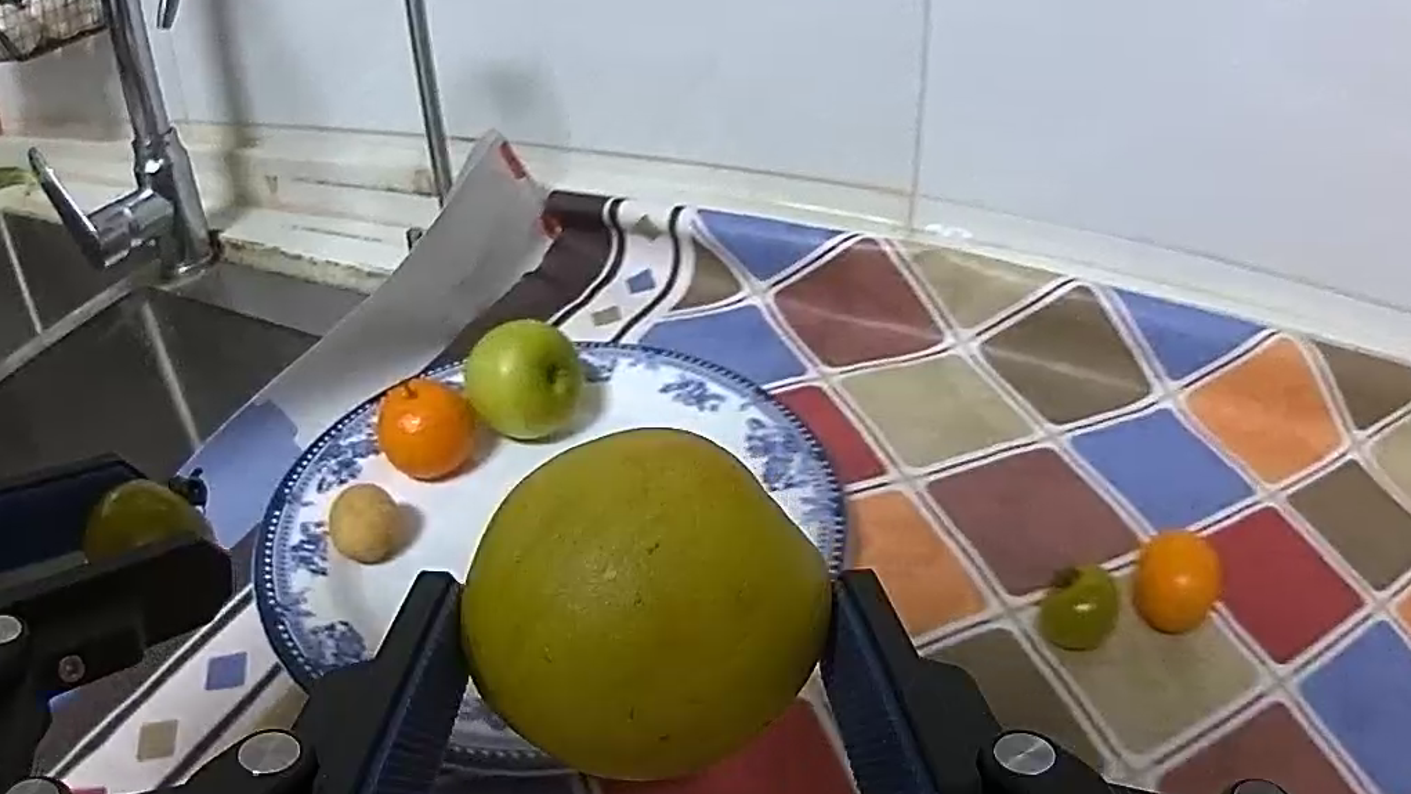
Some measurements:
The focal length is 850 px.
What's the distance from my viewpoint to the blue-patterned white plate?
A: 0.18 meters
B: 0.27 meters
B

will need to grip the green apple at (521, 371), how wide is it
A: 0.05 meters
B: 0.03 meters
A

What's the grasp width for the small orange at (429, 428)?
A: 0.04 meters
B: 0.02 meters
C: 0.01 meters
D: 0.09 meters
A

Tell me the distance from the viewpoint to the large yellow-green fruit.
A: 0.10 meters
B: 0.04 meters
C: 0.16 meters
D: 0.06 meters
A

